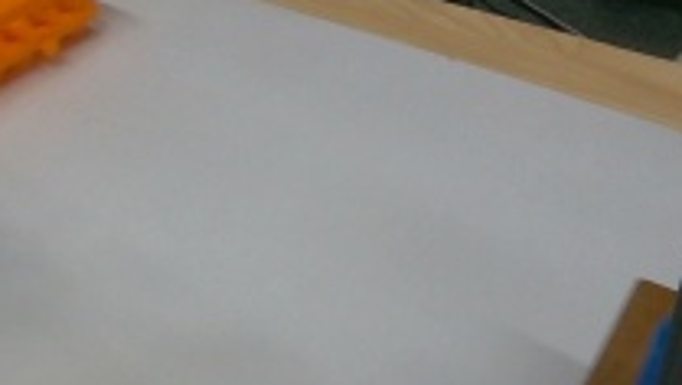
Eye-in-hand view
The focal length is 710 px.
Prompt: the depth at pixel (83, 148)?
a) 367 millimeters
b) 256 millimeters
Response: a)

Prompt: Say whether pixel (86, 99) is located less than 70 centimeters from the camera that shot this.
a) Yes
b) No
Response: a)

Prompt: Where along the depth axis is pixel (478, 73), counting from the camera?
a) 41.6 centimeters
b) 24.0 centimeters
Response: a)

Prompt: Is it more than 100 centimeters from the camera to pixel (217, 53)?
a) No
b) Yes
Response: a)

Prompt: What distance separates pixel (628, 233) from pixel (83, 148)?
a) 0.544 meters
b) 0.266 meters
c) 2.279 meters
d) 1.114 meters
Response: b)

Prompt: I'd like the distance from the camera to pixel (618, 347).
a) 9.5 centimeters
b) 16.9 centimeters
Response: b)

